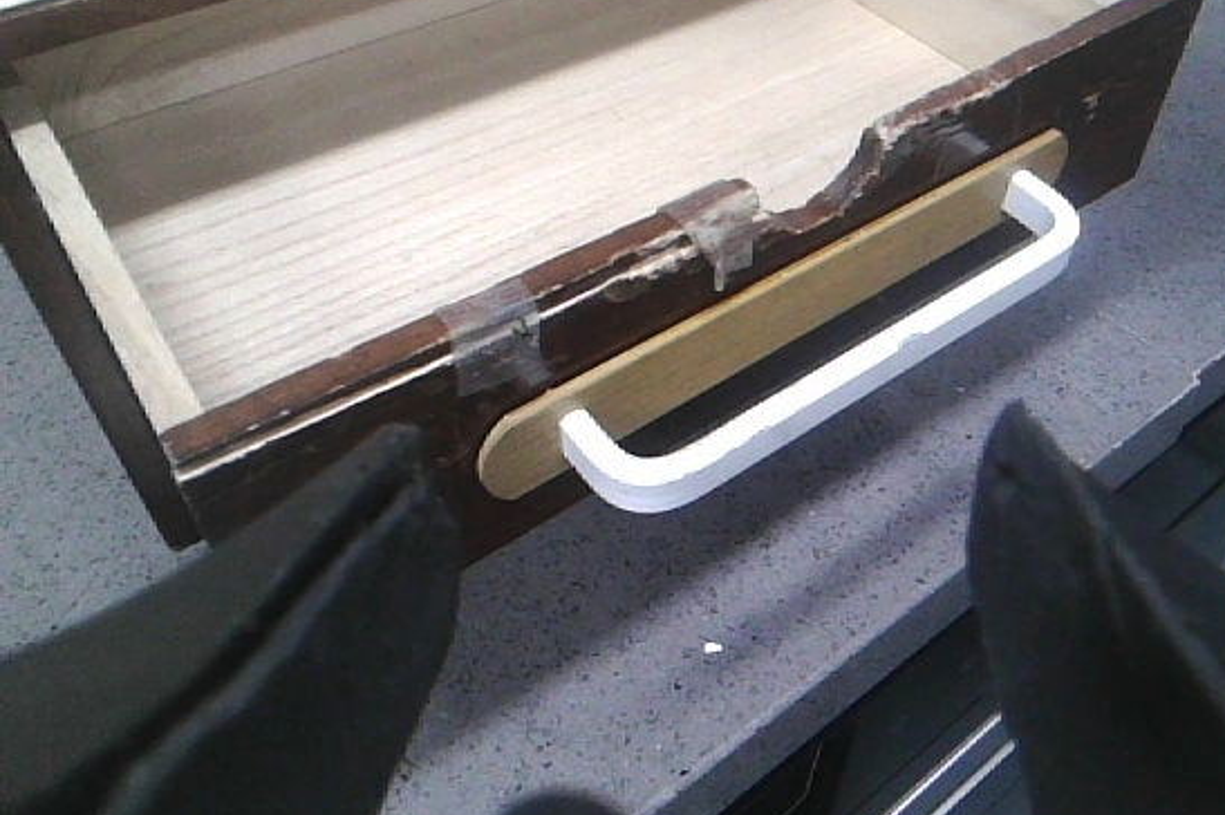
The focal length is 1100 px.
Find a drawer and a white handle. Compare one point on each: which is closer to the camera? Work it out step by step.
Drawer: at (419, 173), depth: about 37.1 cm
White handle: at (639, 484), depth: about 24.2 cm
Comparison: 24.2 < 37.1
Closer: white handle
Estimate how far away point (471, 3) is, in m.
0.447
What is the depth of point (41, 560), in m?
0.403
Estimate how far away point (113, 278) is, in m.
0.256
